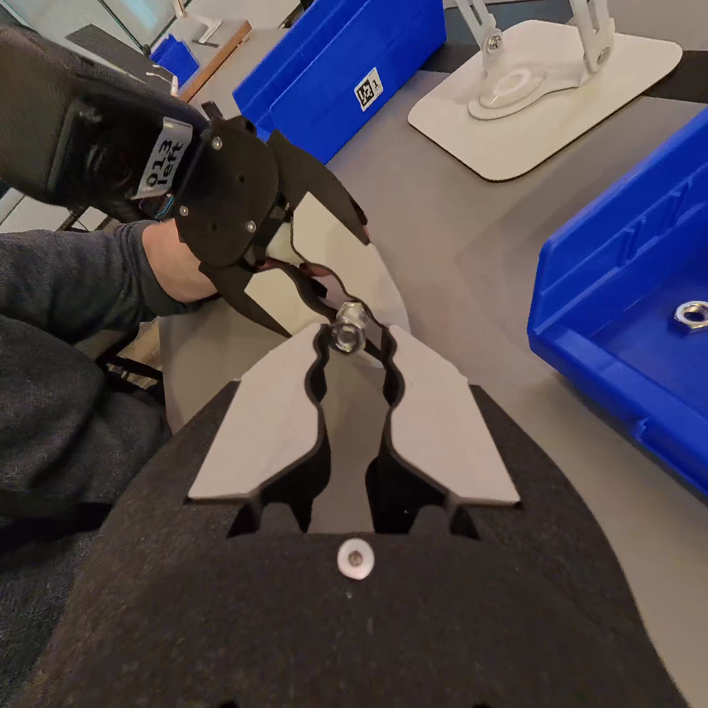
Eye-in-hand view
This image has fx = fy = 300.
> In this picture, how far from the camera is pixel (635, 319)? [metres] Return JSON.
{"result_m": 0.183}
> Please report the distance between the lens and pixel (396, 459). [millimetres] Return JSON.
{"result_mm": 70}
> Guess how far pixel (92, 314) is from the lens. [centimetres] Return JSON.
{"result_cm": 34.8}
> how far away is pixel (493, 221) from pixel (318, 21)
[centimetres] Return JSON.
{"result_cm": 52.0}
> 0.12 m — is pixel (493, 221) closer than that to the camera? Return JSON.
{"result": false}
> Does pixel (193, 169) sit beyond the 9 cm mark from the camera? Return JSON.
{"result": true}
